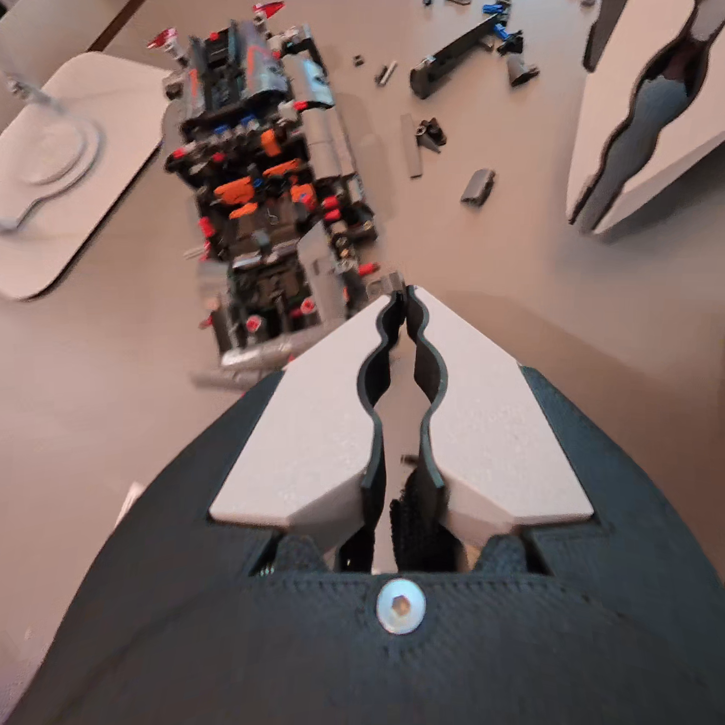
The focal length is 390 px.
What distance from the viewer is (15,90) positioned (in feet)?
1.163

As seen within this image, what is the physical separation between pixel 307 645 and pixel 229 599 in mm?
12

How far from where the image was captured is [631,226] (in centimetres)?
20.8

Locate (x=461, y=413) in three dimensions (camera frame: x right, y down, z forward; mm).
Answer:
(21, 10, 82)

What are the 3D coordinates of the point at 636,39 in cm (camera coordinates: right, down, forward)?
(11.7, -13.8, 14.5)

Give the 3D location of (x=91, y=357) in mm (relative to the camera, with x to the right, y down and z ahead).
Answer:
(-179, -6, 288)

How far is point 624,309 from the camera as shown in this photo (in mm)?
198

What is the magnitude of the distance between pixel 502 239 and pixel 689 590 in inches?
8.28

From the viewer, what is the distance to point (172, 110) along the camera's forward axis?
26.3 cm

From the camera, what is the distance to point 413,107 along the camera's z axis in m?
0.272

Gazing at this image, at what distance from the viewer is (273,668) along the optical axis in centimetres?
4.8

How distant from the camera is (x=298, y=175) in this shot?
23.3 centimetres

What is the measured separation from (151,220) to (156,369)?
0.120m

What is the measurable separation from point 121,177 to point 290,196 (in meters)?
0.179

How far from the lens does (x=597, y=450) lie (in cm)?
7.1

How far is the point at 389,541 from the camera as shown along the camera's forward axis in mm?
205
